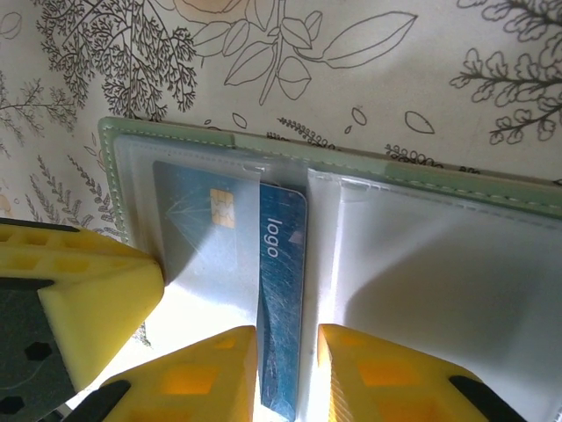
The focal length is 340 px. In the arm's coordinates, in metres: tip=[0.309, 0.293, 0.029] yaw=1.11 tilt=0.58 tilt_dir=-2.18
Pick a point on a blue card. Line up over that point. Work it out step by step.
Blue card: at (281, 316)
Where the gripper would land: (303, 323)
Error right in the picture ≈ -0.008 m
Error up in the picture ≈ 0.000 m
Picture right, in the arm's axes = (cos(yaw), sin(yaw)) = (cos(1.11), sin(1.11)) = (0.445, 0.896)
Picture up, in the arm's axes = (-sin(yaw), cos(yaw)) = (-0.896, 0.445)
Move = error right × picture right + error up × picture up = -0.008 × (0.445, 0.896) + 0.000 × (-0.896, 0.445) = (-0.004, -0.007) m
Goal = tip + move = (0.309, 0.293) + (-0.004, -0.007) = (0.305, 0.286) m
Length of the move = √((-0.004)² + (-0.007)²) = 0.008 m
Lined up to begin with (within 0.02 m)? 0.008 < 0.02, so yes
